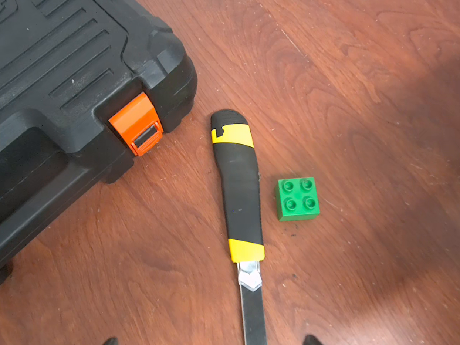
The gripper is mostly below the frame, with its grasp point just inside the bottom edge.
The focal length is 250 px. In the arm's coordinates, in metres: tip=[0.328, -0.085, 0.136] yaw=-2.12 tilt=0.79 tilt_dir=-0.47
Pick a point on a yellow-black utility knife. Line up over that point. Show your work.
Yellow-black utility knife: at (241, 189)
Going straight down, the gripper lands at: (225, 313)
Error right in the picture ≈ 0.017 m
Error up in the picture ≈ 0.099 m
Picture right, in the arm's axes = (cos(yaw), sin(yaw)) = (cos(-2.12), sin(-2.12)) = (-0.522, -0.853)
Picture up, in the arm's axes = (-sin(yaw), cos(yaw)) = (0.853, -0.522)
Move = error right × picture right + error up × picture up = 0.017 × (-0.522, -0.853) + 0.099 × (0.853, -0.522) = (0.076, -0.066) m
Target = tip + move = (0.328, -0.085) + (0.076, -0.066) = (0.404, -0.151) m
Distance to move = √(0.076² + (-0.066)²) = 0.101 m
Lined up to begin with (within 0.02 m)? 0.101 ≥ 0.02, so no
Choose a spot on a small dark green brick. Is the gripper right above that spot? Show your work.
Small dark green brick: at (296, 199)
Going straight down, the gripper lands at: (225, 313)
Error right in the picture ≈ 0.065 m
Error up in the picture ≈ 0.089 m
Picture right, in the arm's axes = (cos(yaw), sin(yaw)) = (cos(-2.12), sin(-2.12)) = (-0.522, -0.853)
Picture up, in the arm's axes = (-sin(yaw), cos(yaw)) = (0.853, -0.522)
Move = error right × picture right + error up × picture up = 0.065 × (-0.522, -0.853) + 0.089 × (0.853, -0.522) = (0.042, -0.102) m
Target = tip + move = (0.328, -0.085) + (0.042, -0.102) = (0.370, -0.187) m
Distance to move = √(0.042² + (-0.102)²) = 0.110 m
Lined up (within 0.02 m)? 0.110 ≥ 0.02, so no
